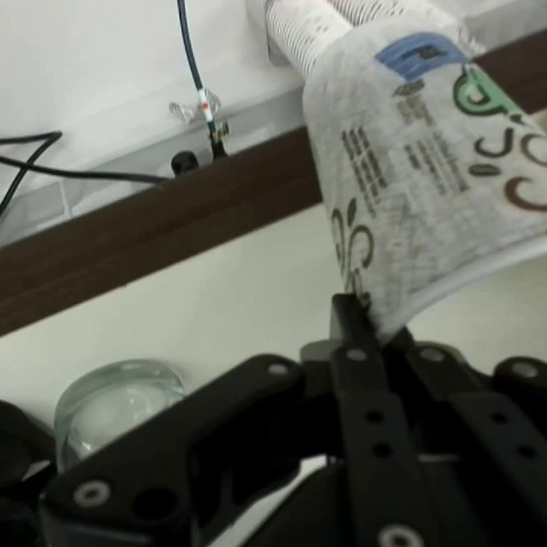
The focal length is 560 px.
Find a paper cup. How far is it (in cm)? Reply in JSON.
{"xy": [485, 249], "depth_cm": 13.0}
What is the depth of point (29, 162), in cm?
83.0
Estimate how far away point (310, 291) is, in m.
0.304
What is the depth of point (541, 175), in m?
0.140
